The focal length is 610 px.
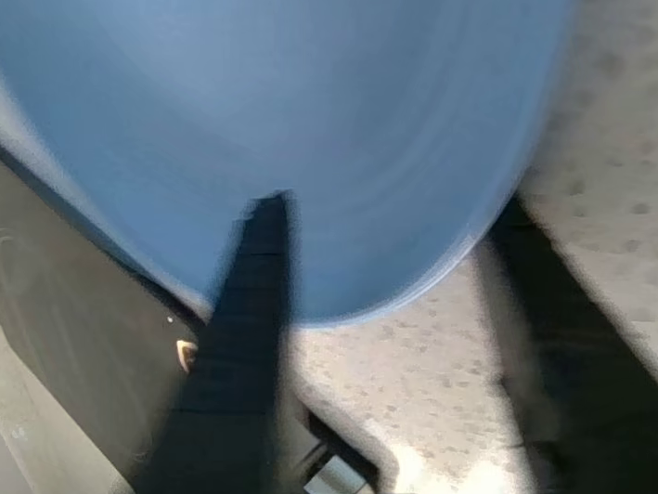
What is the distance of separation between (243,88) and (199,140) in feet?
0.088

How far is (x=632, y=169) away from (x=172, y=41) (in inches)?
4.84

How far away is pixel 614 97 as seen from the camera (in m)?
0.094

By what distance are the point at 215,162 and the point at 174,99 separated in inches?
0.87

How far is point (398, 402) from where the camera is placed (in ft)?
0.594

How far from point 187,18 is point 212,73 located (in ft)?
0.049

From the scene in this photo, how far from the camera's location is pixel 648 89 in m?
0.090

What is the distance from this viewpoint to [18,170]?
0.323 metres

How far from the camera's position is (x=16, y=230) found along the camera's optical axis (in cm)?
37.8

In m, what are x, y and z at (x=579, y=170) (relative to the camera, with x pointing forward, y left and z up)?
(0.104, -0.043, 0.013)

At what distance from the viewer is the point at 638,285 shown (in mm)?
107

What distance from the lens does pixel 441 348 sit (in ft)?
0.508

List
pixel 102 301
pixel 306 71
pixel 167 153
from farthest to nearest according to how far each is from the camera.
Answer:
pixel 102 301 → pixel 167 153 → pixel 306 71

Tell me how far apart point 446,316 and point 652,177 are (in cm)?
6.3

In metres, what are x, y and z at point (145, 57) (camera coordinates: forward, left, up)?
(0.173, 0.053, 0.055)

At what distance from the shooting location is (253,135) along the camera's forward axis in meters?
0.162

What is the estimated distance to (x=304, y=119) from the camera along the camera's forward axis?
0.145 meters

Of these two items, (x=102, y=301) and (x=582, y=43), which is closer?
(x=582, y=43)

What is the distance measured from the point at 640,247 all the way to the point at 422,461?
0.110 meters

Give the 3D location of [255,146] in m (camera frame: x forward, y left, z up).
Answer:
(0.163, 0.020, 0.027)

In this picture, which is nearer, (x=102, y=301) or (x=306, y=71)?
(x=306, y=71)

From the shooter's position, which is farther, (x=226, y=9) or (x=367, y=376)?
(x=367, y=376)

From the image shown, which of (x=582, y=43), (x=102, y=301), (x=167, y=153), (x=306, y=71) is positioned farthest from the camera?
(x=102, y=301)
